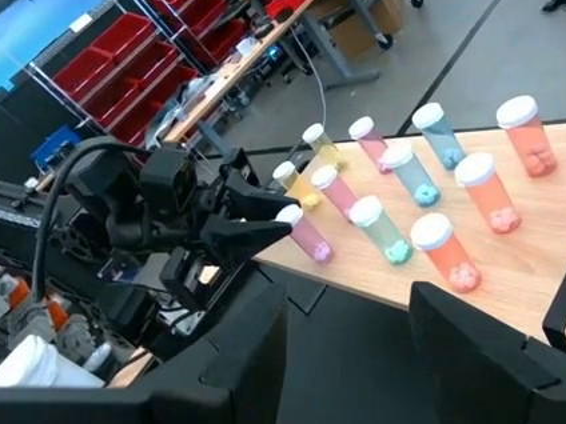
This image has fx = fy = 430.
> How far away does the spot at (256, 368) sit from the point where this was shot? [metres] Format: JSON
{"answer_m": 0.069}
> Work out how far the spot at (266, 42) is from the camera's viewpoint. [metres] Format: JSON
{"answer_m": 2.784}
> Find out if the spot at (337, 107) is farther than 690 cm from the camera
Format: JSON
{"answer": false}
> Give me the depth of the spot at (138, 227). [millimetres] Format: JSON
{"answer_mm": 445}
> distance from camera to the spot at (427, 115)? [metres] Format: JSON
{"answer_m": 0.378}
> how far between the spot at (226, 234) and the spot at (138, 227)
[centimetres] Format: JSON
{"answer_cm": 10.7}
